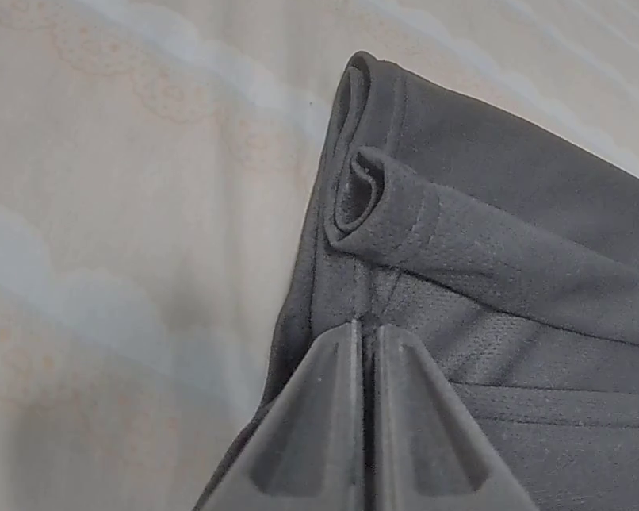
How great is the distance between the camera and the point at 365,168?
103mm

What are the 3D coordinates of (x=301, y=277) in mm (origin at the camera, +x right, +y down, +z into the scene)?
(-5, 6, 107)

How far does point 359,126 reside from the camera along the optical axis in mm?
113

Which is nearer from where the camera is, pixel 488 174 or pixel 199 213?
pixel 199 213

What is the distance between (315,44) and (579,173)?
0.118 meters

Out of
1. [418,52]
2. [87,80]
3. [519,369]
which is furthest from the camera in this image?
[418,52]

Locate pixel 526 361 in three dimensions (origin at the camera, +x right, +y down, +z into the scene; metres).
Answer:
(0.064, 0.037, 0.124)

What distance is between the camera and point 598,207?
0.488 ft

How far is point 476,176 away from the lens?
130mm

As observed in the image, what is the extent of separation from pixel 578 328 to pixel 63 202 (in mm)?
160

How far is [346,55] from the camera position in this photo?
5.34 inches

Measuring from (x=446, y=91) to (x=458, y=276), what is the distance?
0.196 ft

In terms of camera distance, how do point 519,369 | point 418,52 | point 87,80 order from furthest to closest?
point 418,52
point 519,369
point 87,80

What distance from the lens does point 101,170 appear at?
99 millimetres

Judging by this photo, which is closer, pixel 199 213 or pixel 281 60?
pixel 199 213

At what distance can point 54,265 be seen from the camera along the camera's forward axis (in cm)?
9.0

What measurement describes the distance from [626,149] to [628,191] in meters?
0.054

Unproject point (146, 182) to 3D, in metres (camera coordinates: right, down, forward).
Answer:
(-0.045, -0.017, 0.102)

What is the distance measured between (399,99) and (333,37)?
0.045 meters

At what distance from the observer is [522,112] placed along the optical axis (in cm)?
16.1

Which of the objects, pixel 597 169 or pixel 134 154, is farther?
pixel 597 169

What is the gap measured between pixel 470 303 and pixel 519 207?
0.142ft

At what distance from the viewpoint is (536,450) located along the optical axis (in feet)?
0.378
